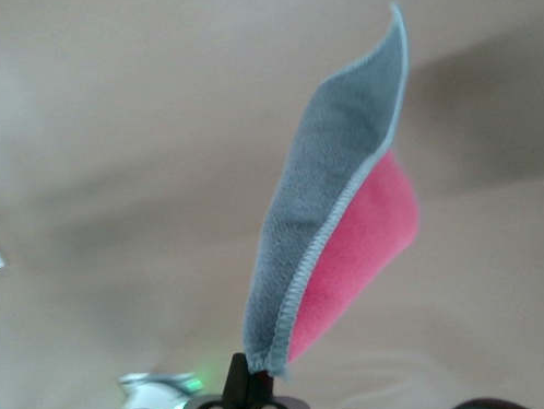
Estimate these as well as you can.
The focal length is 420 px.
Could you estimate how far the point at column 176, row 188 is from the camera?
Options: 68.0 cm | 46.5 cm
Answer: 68.0 cm
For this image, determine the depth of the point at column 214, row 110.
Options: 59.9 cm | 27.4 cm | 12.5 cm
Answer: 59.9 cm
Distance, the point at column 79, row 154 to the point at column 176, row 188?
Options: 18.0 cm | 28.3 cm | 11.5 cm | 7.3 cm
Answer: 18.0 cm
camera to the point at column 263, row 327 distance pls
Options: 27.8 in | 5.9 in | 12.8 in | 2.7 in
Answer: 5.9 in
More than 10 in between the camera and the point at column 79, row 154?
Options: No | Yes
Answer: Yes
